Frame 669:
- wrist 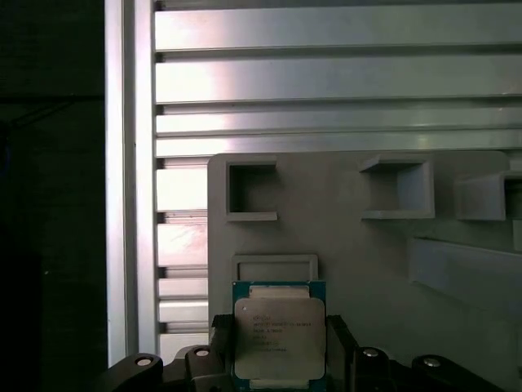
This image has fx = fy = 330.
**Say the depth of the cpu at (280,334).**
15.0 centimeters.

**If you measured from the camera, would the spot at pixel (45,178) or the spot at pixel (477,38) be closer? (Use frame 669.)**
The spot at pixel (477,38).

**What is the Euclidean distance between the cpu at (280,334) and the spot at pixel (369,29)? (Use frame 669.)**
22.4 centimeters.

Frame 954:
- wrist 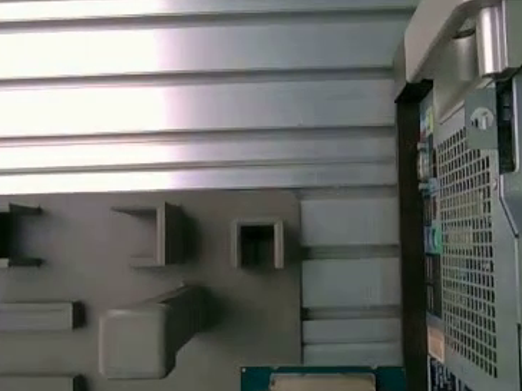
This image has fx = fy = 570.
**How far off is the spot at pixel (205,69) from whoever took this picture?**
38.9 centimeters.

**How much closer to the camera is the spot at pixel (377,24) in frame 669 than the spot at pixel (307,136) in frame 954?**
14.0 centimeters.

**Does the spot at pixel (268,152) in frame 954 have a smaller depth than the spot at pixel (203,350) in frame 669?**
No.

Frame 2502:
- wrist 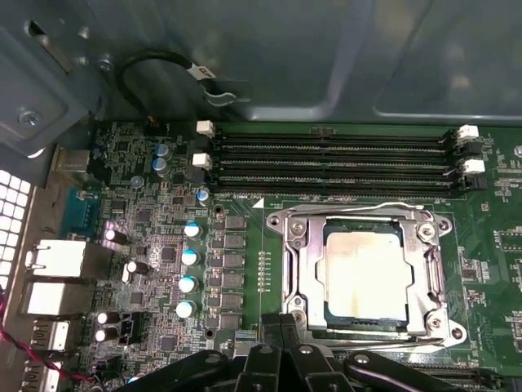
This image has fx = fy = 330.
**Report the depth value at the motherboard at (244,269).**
17.5 centimeters.

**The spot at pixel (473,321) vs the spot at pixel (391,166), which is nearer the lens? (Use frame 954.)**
The spot at pixel (473,321).

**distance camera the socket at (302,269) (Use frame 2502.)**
16.9 centimeters.

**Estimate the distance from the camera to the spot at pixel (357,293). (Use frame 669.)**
22.7 centimeters.

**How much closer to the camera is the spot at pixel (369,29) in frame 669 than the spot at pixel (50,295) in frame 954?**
13.5 centimeters.

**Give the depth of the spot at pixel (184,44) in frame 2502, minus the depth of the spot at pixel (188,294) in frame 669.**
-8.9 centimeters.

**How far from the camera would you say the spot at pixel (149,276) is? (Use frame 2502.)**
17.6 centimeters.

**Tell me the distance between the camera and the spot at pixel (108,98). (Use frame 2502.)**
17.3 centimeters.

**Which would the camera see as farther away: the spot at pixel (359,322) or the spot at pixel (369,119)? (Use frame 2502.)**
The spot at pixel (369,119).

